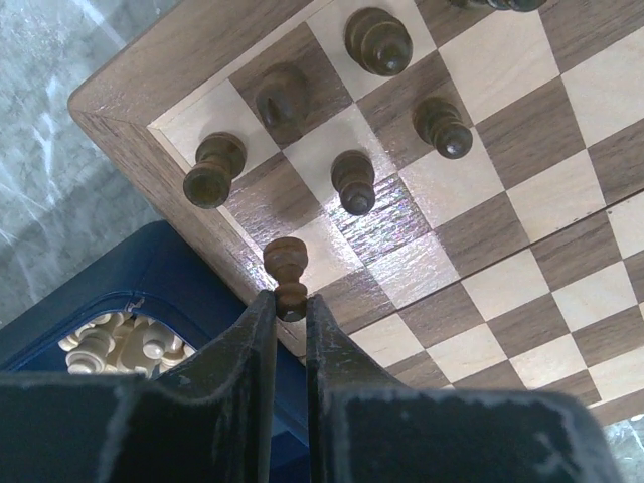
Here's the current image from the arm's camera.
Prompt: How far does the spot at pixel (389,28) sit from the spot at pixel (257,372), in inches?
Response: ~3.3 in.

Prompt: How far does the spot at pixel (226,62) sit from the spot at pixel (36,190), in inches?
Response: ~4.4 in.

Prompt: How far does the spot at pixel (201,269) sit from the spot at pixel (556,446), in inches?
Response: ~6.4 in.

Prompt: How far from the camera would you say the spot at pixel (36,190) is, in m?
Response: ~0.187 m.

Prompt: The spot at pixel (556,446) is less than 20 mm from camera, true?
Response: No.

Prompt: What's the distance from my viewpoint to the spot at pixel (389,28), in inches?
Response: ~4.1 in.

